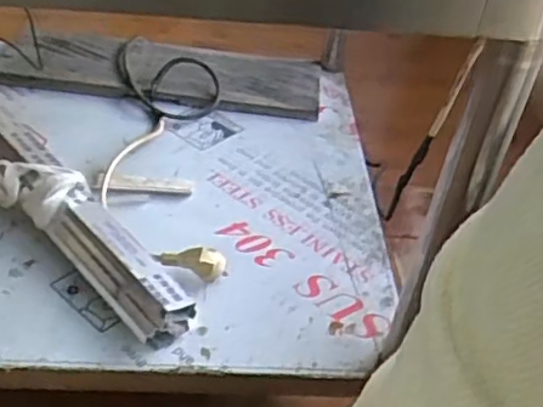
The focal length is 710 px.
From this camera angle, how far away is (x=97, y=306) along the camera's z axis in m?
0.77

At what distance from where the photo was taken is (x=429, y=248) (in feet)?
2.07

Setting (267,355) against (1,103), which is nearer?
(267,355)

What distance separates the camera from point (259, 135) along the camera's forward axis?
1086 mm

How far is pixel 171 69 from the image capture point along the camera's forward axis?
3.741 ft

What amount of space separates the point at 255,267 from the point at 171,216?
14.1 cm

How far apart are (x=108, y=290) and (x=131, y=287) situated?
0.03 metres

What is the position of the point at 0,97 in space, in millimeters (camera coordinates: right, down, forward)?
(-425, -166, 1100)

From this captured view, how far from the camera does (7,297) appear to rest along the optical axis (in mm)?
774

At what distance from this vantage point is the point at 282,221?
92.6 cm

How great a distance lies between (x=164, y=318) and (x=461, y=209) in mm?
321

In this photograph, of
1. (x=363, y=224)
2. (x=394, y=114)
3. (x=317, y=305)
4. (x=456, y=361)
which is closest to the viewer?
(x=456, y=361)

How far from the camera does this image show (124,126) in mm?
1067

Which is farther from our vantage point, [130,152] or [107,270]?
[130,152]

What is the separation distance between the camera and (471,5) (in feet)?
1.55

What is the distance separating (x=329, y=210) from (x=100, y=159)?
336 mm

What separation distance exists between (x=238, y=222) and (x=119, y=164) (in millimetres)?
189

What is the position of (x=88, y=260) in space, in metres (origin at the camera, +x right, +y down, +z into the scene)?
(-0.207, 0.064, 0.792)

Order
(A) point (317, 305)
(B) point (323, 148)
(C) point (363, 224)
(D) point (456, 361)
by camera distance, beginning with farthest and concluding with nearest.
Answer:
1. (B) point (323, 148)
2. (C) point (363, 224)
3. (A) point (317, 305)
4. (D) point (456, 361)

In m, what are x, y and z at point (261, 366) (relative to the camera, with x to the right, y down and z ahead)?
(-0.010, 0.170, 0.738)

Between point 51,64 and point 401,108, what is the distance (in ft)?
2.54

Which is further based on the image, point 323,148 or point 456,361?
point 323,148

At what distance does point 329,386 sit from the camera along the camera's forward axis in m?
0.74
